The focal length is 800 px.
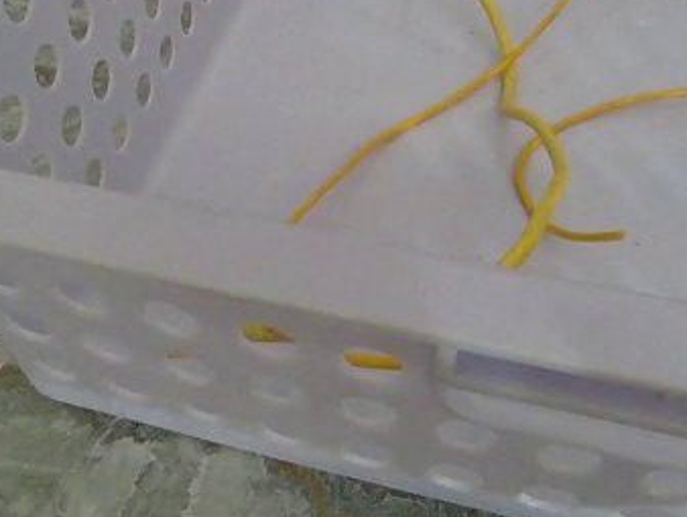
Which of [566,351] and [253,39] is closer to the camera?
[566,351]

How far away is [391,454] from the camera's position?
132 mm

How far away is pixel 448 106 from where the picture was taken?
0.214 metres

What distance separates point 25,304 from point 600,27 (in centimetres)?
18.2

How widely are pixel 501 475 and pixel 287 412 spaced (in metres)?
0.035

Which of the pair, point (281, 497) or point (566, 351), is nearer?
point (566, 351)

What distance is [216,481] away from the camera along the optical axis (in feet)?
0.507

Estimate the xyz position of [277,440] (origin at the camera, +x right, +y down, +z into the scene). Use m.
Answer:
(-0.012, 0.033, 0.144)

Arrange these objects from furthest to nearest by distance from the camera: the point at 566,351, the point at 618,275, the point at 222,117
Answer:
the point at 222,117 → the point at 618,275 → the point at 566,351

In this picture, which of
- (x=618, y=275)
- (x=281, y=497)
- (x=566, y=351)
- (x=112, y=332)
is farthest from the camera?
(x=618, y=275)

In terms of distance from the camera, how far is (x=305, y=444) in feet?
0.457

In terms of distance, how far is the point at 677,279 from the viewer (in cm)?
18.0

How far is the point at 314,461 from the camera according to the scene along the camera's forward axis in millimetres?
146

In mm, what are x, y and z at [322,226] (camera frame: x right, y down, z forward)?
(-5, -7, 190)

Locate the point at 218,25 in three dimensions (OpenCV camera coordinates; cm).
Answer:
(-3.6, -6.6, 22.4)

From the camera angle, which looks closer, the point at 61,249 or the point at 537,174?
the point at 61,249

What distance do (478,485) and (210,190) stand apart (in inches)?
3.95

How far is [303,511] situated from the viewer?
151 mm

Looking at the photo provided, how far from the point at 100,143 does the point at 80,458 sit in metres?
0.067

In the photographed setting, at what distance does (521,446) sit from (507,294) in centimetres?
3.8

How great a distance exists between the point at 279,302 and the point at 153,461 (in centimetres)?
8.7

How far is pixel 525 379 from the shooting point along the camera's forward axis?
9.3 centimetres

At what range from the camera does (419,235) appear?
18.8cm
